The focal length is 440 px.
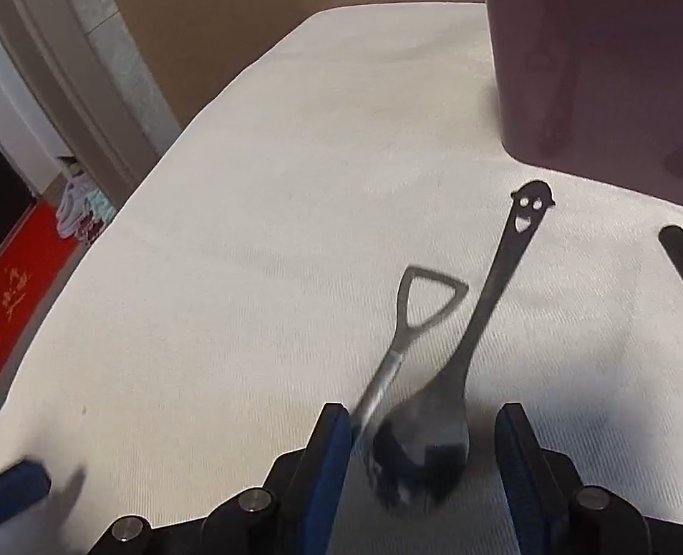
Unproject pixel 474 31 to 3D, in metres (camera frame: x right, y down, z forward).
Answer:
(0.083, -0.171, 0.259)

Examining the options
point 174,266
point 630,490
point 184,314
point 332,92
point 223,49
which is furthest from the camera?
point 223,49

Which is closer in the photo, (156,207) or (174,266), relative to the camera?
(174,266)

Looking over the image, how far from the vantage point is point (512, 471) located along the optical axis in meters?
0.093

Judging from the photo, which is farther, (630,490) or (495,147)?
(495,147)

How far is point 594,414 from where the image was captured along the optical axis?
0.108 m

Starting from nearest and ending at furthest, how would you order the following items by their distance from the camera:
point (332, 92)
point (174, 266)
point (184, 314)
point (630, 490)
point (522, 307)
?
point (630, 490) → point (522, 307) → point (184, 314) → point (174, 266) → point (332, 92)

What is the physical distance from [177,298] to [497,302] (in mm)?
136

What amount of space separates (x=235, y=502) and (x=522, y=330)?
101mm

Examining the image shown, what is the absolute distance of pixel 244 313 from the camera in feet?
0.561

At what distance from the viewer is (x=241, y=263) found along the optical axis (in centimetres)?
18.8

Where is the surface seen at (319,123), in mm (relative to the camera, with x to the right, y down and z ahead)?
(-14, -85, 235)

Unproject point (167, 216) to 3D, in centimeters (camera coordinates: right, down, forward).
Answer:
(-9.8, -3.4, 23.1)

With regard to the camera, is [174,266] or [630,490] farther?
[174,266]

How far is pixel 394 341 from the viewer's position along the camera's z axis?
0.144m

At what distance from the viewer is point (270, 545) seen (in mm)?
64

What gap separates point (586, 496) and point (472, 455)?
0.150 feet

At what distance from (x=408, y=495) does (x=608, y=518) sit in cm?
6.2

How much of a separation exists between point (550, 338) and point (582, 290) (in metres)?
0.022

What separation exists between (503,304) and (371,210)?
70mm

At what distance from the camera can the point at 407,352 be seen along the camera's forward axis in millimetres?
140

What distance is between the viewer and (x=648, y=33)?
0.308ft

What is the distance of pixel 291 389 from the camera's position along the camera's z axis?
0.146 meters
